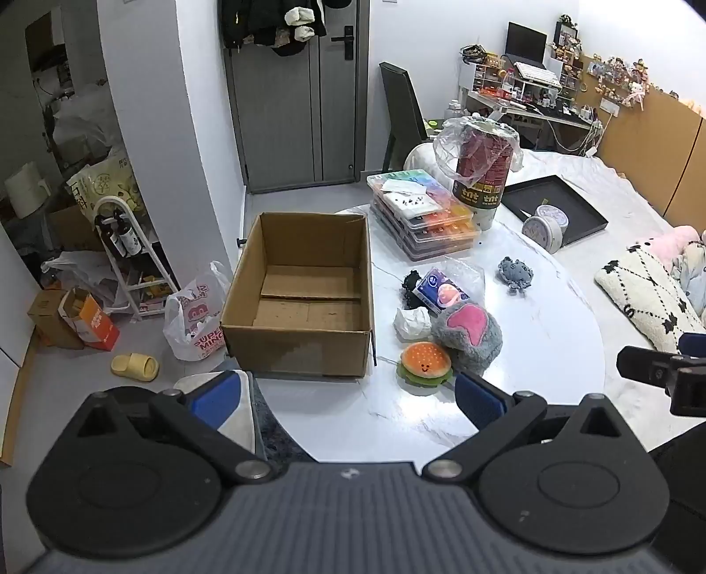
Would the burger plush @ x=425, y=363 be too wide to fit between fingers spread 14 centimeters apart? Return JSON.
Answer:
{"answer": false}
Someone wants to drag the plastic bag @ x=192, y=330 to the small grey knitted toy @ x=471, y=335. Do they drag it right or left in the picture? Return JSON.
Answer:
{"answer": "right"}
To be at the small grey plush @ x=516, y=273, must the plastic bag @ x=192, y=330 go farther from the camera or closer to it? Return JSON.
Answer:
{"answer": "closer"}
To end up at the small grey plush @ x=516, y=273, should the plastic bag @ x=192, y=330 be nudged left or right? Return JSON.
Answer:
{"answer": "right"}
